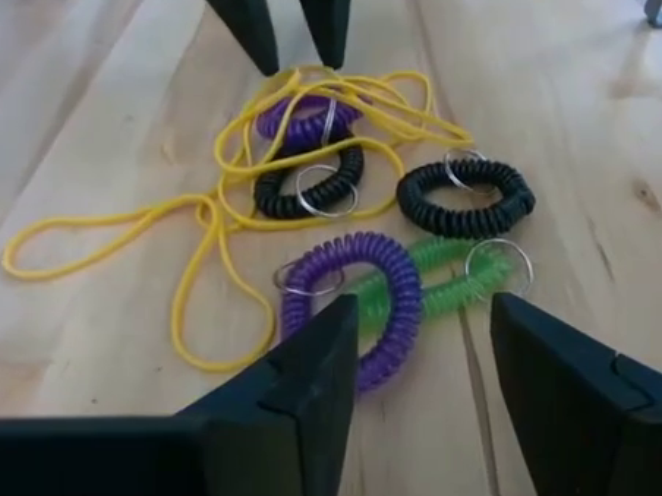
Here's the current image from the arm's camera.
Prompt: What does the arm have to do, in the gripper's frame, to bring its fingertips to the black coil at column 478, row 223?
[1] left: 2.0 cm, then up: 0.3 cm, then forward: 6.4 cm
[2] right: 2.0 cm, then up: 0.3 cm, then forward: 6.4 cm
Response: 2

Prompt: Under 10 cm from my fingertips to the green coil at column 437, row 250?
[1] Yes
[2] No
Response: 1

Prompt: Left or right: which way must the jaws travel to line up with the purple coil at column 365, row 248?
[1] left
[2] right
Response: 1

Prompt: how much further does the gripper need to advance to be level with the purple coil at column 365, row 248
[1] 2.6 cm
[2] 1.3 cm
[3] 5.2 cm
Response: 3

